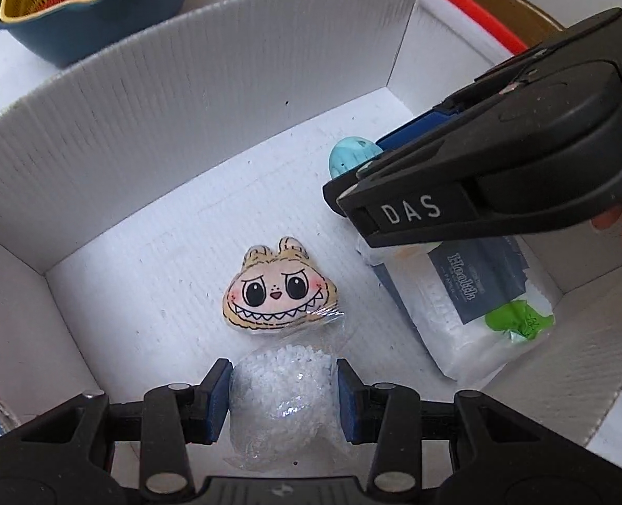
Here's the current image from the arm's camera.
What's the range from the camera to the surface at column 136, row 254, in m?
~0.206 m

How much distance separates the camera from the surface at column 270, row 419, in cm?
~12.4 cm

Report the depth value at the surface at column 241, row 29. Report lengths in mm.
~167 mm

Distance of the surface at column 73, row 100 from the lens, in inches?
~5.1 in

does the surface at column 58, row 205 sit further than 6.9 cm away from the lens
yes

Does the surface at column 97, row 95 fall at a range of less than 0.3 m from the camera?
yes

